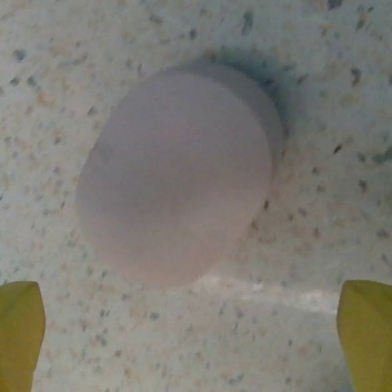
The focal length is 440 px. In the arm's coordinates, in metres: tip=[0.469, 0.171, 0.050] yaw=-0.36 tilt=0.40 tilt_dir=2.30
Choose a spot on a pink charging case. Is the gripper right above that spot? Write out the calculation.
Pink charging case: at (180, 177)
Where the gripper would land: (207, 274)
Error right in the picture ≈ -0.005 m
Error up in the picture ≈ 0.025 m
Picture right, in the arm's axes = (cos(yaw), sin(yaw)) = (cos(-0.36), sin(-0.36)) = (0.936, -0.352)
Picture up, in the arm's axes = (-sin(yaw), cos(yaw)) = (0.352, 0.936)
Move = error right × picture right + error up × picture up = -0.005 × (0.936, -0.352) + 0.025 × (0.352, 0.936) = (0.004, 0.025) m
New position = tip + move = (0.469, 0.171) + (0.004, 0.025) = (0.473, 0.196) m
Distance to move = √(0.004² + 0.025²) = 0.025 m
Lined up (within 0.02 m)? 0.025 ≥ 0.02, so no
